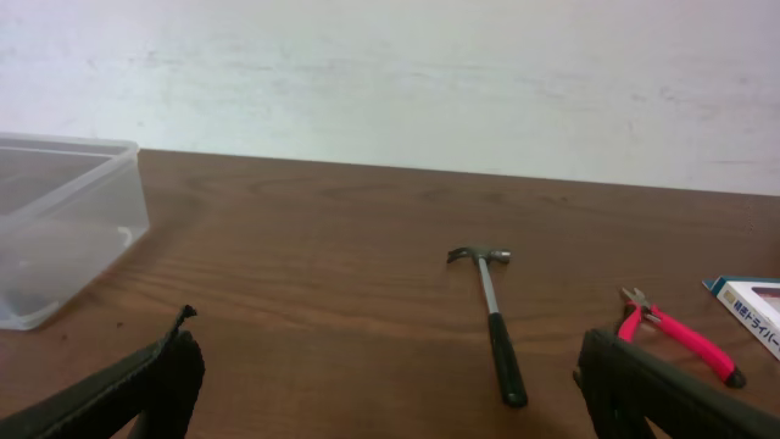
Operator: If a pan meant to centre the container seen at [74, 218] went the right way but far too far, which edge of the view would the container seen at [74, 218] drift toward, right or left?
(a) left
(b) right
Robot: b
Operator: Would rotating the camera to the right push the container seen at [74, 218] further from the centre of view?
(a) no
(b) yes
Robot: b
